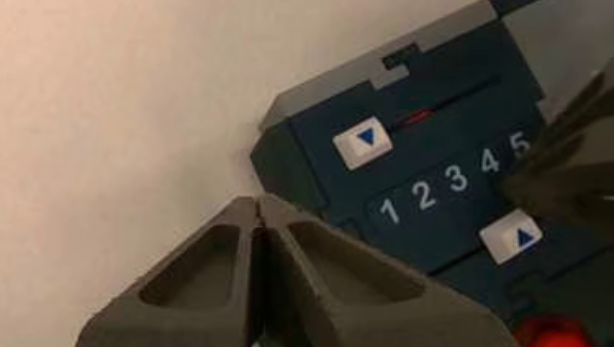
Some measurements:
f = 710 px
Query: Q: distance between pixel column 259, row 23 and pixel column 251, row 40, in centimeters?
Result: 1.0 cm.
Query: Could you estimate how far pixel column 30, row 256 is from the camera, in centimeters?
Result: 34.1 cm.
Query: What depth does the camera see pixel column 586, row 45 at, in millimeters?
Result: 310 mm.
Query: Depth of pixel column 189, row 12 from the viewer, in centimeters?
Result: 36.6 cm.
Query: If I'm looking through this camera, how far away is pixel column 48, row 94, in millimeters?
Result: 350 mm.
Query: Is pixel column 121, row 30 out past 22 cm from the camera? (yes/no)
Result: Yes.
